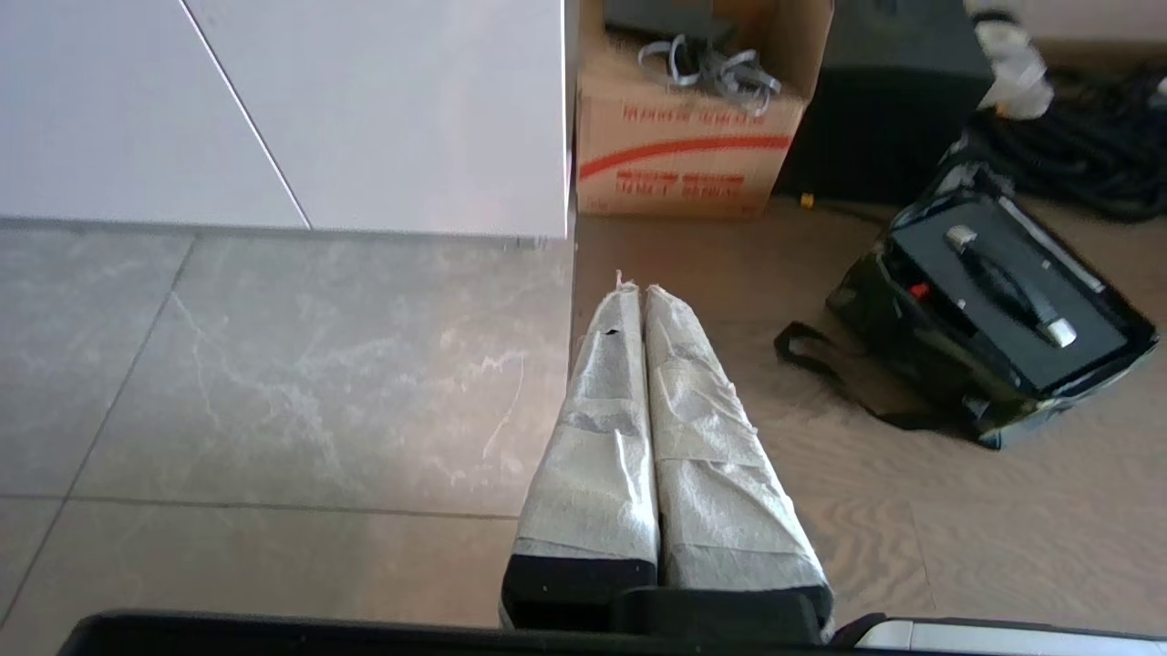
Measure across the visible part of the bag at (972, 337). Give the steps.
Actual size ≈ 32.1 cm
Opposite edges: (892, 423), (1062, 243)
Size in pixels = sqrt((1062 - 892)^2 + (423 - 243)^2) = 248 px
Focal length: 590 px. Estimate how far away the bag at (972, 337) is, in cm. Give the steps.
Depth = focal length * actual size / size in pixels = 590 * 32.1 / 248 = 76.4 cm
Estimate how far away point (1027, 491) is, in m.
0.748
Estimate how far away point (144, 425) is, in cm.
76.5
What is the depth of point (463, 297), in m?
0.881
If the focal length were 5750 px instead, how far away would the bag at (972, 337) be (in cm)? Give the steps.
Depth = focal length * actual size / size in pixels = 5750 * 32.1 / 248 = 744.3 cm
